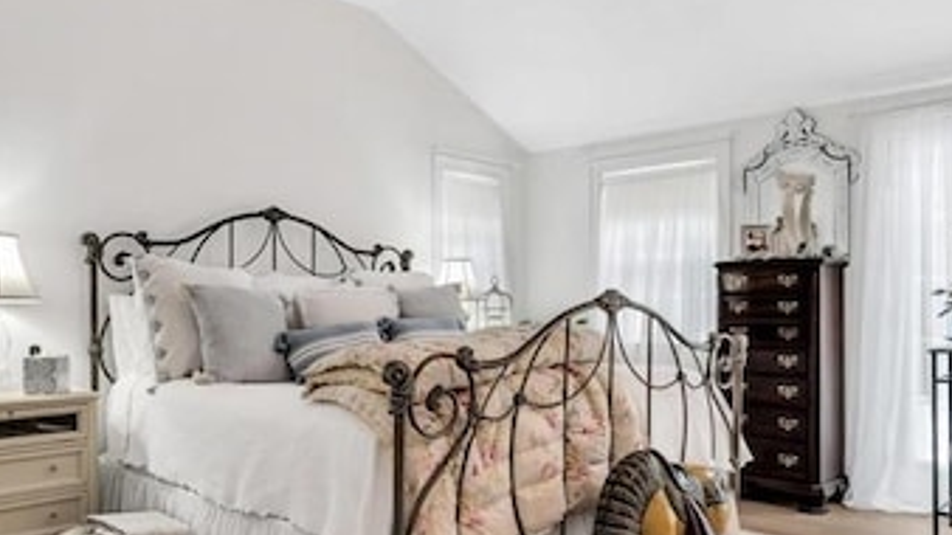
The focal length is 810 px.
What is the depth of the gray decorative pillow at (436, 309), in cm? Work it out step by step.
Opposite edges: (398, 306), (463, 306)
True size ≈ 35.0 cm
Apparent size = 463 − 398 = 65 px
Depth = focal length × true size ÷ apparent size = 810 × 35.0 ÷ 65 = 436.2 cm
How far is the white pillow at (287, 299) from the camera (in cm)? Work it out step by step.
Opposite edges: (250, 282), (331, 282)
True size ≈ 40.5 cm
Apparent size = 331 − 250 = 81 px
Depth = focal length × true size ÷ apparent size = 810 × 40.5 ÷ 81 = 405.0 cm
